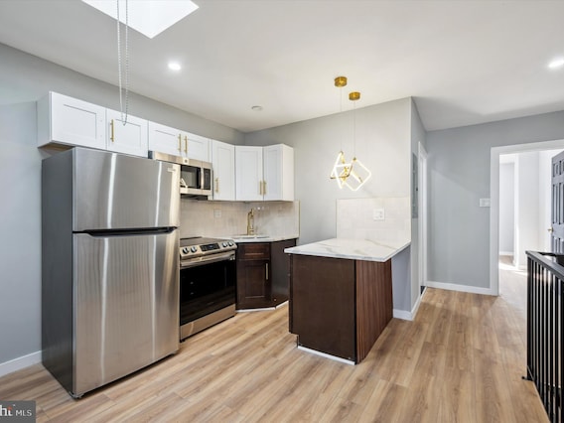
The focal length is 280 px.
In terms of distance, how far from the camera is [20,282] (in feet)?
7.21

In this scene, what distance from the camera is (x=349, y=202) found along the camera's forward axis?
3.47m

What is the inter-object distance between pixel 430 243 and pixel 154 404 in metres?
4.20

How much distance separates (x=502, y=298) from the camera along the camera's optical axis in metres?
3.82

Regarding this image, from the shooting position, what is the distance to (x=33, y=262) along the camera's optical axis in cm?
226

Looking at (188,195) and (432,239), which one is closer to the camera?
(188,195)

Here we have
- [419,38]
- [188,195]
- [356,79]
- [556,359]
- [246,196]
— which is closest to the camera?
[556,359]

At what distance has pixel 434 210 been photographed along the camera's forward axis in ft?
14.5

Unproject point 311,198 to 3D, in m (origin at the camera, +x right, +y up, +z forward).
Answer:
(0.40, 0.18, 3.80)

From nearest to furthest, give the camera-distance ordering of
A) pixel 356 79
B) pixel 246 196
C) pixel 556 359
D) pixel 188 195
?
pixel 556 359 → pixel 356 79 → pixel 188 195 → pixel 246 196

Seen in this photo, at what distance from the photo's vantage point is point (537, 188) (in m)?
5.75

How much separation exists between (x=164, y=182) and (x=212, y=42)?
45.1 inches

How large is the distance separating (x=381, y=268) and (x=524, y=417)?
1.41 m

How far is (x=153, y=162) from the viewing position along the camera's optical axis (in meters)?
2.22

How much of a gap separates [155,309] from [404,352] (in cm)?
212

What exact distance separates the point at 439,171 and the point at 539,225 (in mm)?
3178

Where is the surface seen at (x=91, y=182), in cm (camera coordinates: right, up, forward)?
(-128, 20, 188)

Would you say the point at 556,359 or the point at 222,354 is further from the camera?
the point at 222,354

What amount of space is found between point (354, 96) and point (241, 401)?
2.93 metres

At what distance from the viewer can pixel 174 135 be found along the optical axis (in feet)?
9.88

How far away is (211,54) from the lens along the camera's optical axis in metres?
2.27

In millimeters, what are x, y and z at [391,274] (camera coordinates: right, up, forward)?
(1267, -726, 3195)

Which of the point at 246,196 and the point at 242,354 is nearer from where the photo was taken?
the point at 242,354
